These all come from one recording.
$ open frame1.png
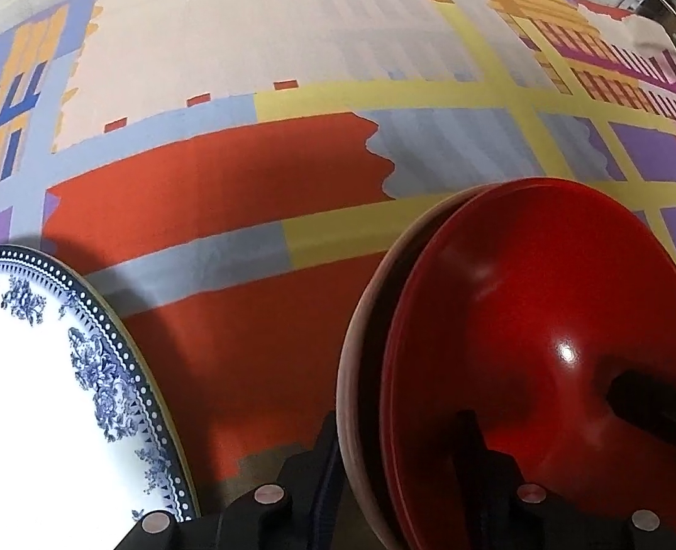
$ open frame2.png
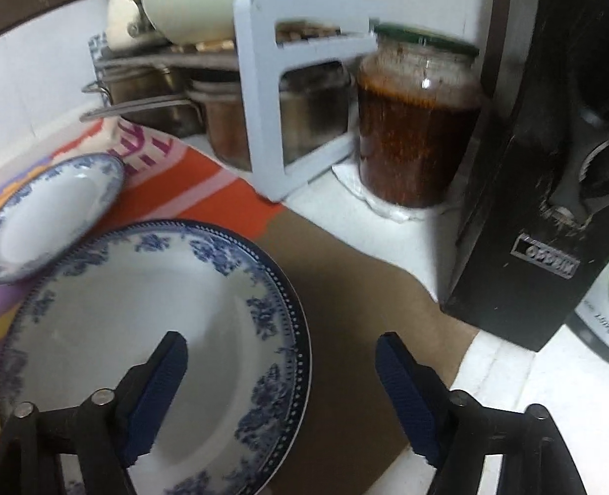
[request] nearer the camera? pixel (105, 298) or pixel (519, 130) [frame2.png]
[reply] Pixel (519, 130)
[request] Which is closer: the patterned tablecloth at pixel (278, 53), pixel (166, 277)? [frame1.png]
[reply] Pixel (166, 277)
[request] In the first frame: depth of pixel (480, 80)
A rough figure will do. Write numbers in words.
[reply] Two hundred thirty-one millimetres
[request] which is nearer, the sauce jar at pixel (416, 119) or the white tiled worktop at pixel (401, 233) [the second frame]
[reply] The sauce jar
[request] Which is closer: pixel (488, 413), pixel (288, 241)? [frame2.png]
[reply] Pixel (488, 413)
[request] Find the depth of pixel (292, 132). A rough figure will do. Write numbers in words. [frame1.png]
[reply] One hundred ninety-one millimetres
